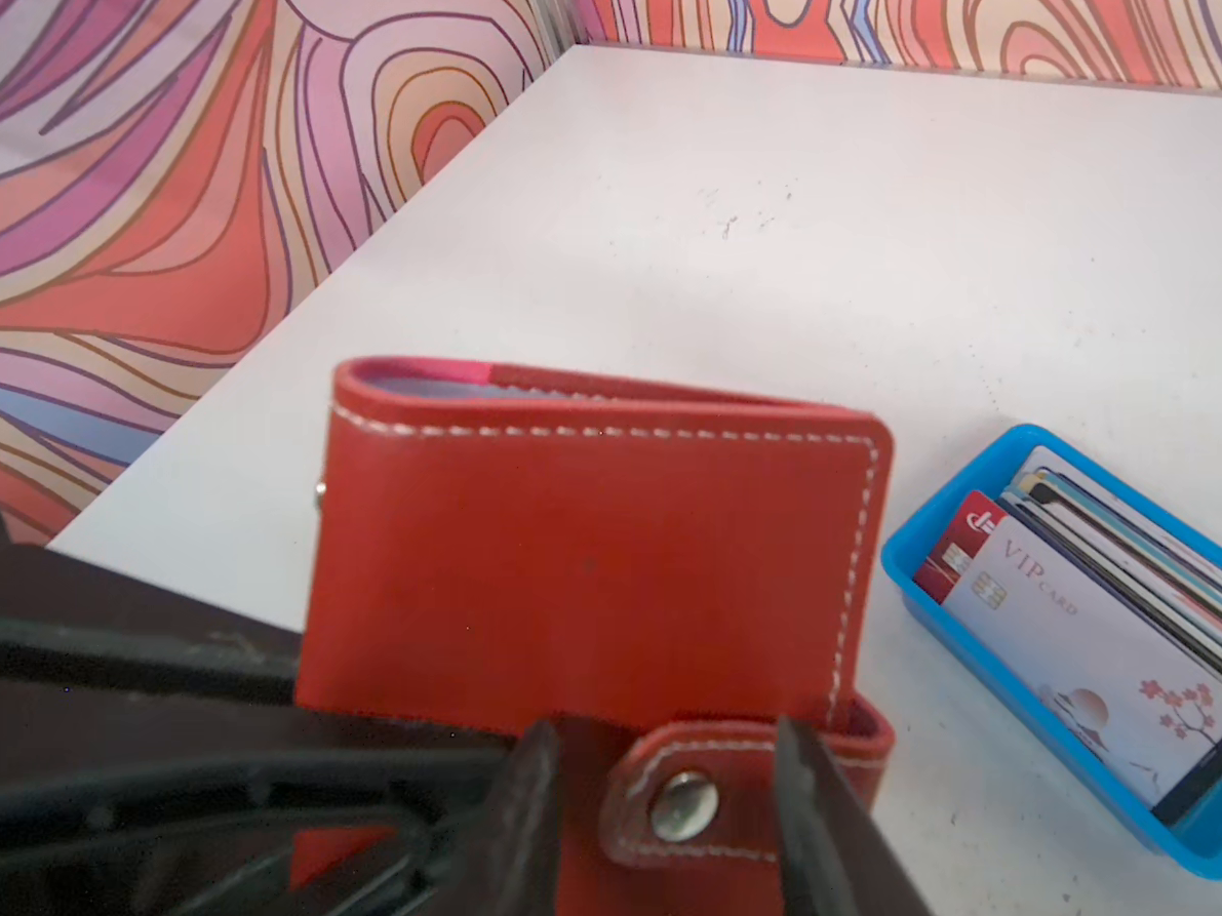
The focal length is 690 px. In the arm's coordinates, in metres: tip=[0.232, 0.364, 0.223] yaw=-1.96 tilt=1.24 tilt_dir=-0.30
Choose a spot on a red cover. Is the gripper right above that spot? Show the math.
Red cover: pixel (604, 548)
Going straight down, the gripper lands at: (648, 762)
Offset right in the picture ≈ 0.000 m
Offset up in the picture ≈ 0.017 m
Picture right, in the arm's axes = (cos(yaw), sin(yaw)) = (cos(-1.96), sin(-1.96)) = (-0.379, -0.925)
Picture up, in the arm's axes = (-sin(yaw), cos(yaw)) = (0.925, -0.379)
Move = offset right × picture right + offset up × picture up = 0.000 × (-0.379, -0.925) + 0.017 × (0.925, -0.379) = (0.016, -0.006) m
New position = tip + move = (0.232, 0.364) + (0.016, -0.006) = (0.248, 0.358) m
Length of the move = √(0.016² + (-0.006)²) = 0.017 m
Lined up (within 0.02 m)? 0.017 < 0.02, so yes
